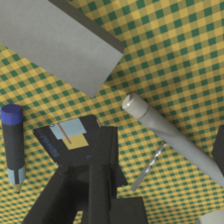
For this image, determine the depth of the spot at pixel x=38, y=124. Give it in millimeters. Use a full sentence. The camera is separated from the spot at pixel x=38, y=124 by 152 mm.
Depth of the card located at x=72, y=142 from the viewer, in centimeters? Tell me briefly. The card located at x=72, y=142 sits 15.8 cm from the camera.
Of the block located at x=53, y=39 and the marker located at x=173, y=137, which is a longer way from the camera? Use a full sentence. When the block located at x=53, y=39 and the marker located at x=173, y=137 are compared by camera distance, the farther is the marker.
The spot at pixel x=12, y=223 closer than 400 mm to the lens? Yep.
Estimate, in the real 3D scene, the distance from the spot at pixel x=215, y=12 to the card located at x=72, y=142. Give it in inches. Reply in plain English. Straight-line distance, the spot at pixel x=215, y=12 to the card located at x=72, y=142: 5.2 in.
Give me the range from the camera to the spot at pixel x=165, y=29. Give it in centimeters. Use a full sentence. Looking through the camera, the spot at pixel x=165, y=29 is about 10.7 cm away.
